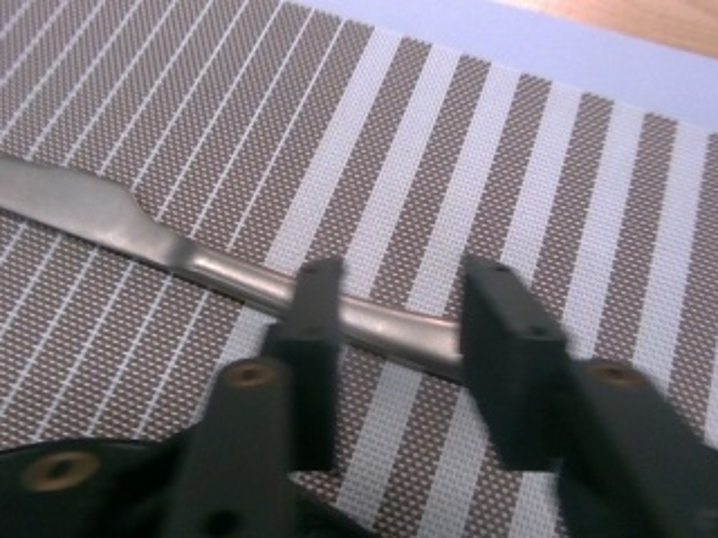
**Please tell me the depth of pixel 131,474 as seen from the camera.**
Roughly 2.4 in from the viewpoint.

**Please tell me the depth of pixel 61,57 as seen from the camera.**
Roughly 6.7 in from the viewpoint.

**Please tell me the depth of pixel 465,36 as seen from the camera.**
Roughly 7.1 in from the viewpoint.

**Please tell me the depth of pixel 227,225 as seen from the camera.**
Roughly 6.0 in from the viewpoint.

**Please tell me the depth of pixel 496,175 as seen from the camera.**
Roughly 6.4 in from the viewpoint.

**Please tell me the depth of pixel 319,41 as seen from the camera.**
Roughly 7.0 in from the viewpoint.

